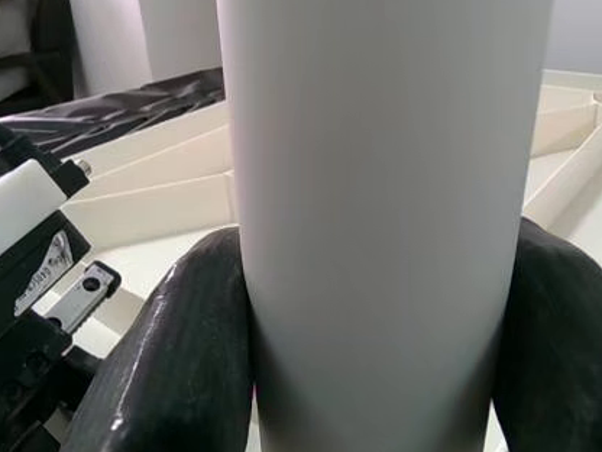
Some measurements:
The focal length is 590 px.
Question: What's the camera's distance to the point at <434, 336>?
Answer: Roughly 2.6 inches.

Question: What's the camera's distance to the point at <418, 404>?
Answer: Roughly 2.8 inches.

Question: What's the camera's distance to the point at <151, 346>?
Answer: Roughly 2.5 inches.

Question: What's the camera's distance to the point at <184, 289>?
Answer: Roughly 2.9 inches.

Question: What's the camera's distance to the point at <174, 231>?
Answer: Roughly 15.4 inches.

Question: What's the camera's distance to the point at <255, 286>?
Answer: Roughly 2.9 inches.

